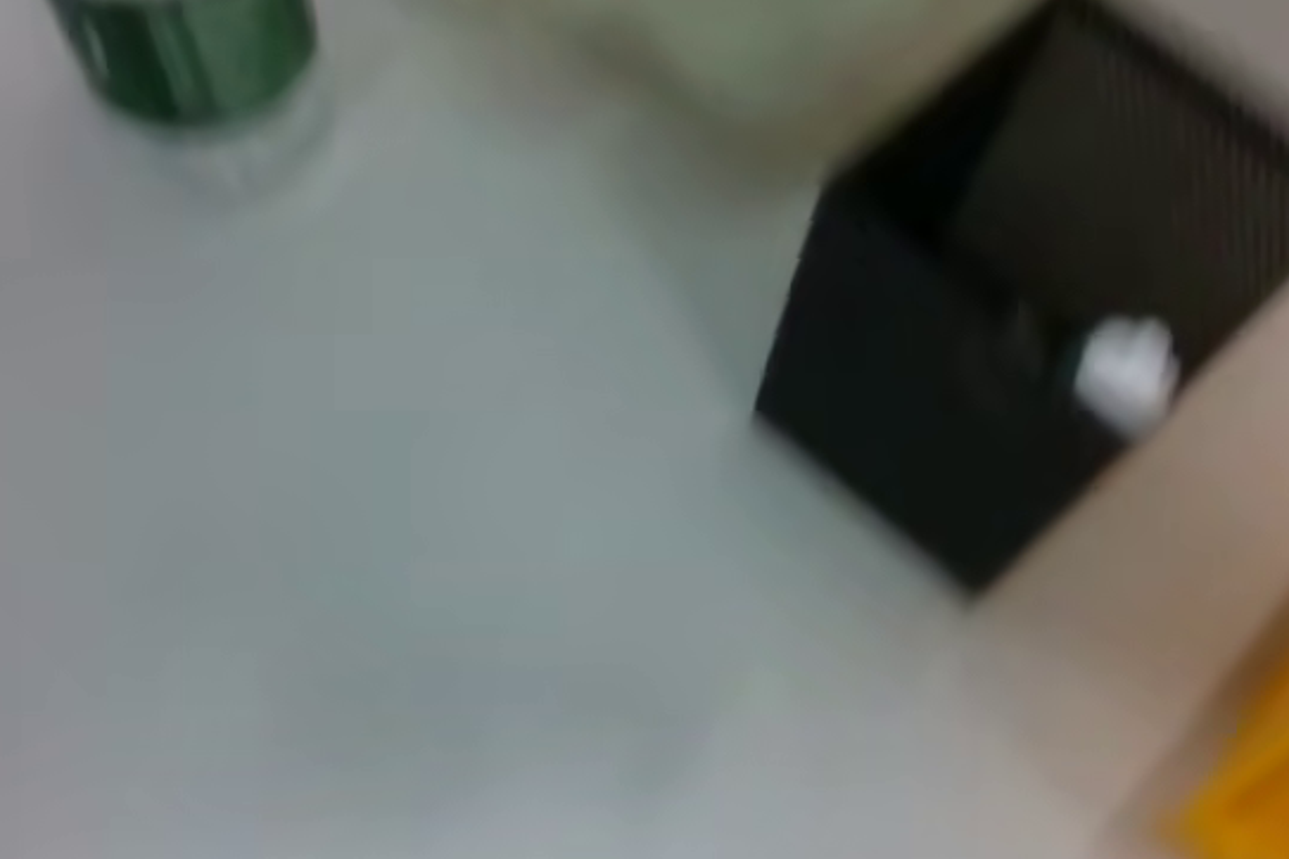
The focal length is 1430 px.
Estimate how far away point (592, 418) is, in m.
0.364
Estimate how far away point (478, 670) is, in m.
0.339
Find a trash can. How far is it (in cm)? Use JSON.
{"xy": [919, 383], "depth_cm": 28.1}
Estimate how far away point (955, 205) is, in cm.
32.3
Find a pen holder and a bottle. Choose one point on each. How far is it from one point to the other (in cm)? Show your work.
Pen holder: at (988, 359), depth ≈ 26.0 cm
Bottle: at (183, 39), depth ≈ 31.1 cm
Offset across the image ≈ 17.5 cm
Depth offset = 31.1 − 26.0 = 5.1 cm
Straight-line distance = √(offset across the image² + depth offset²) = √(17.5² + 5.1²) = 18.2 cm
